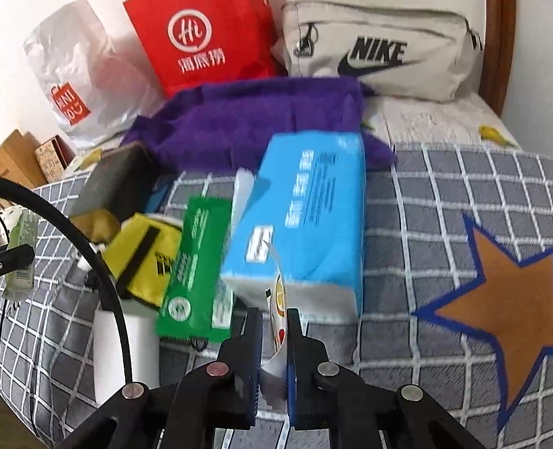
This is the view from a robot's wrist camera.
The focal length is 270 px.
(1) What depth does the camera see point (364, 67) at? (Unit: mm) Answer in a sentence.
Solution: The distance between the lens and point (364, 67) is 362 millimetres.
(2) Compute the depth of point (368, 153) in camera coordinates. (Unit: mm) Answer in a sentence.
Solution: In this image, the depth of point (368, 153) is roughly 273 millimetres.
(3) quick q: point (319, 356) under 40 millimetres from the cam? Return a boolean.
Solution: False
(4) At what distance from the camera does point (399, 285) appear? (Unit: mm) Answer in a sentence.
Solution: Point (399, 285) has a depth from the camera of 194 millimetres.
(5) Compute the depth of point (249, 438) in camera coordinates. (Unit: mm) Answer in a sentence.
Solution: The depth of point (249, 438) is 143 millimetres.
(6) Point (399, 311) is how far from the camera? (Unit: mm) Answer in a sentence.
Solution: The camera sees point (399, 311) at a depth of 178 millimetres.
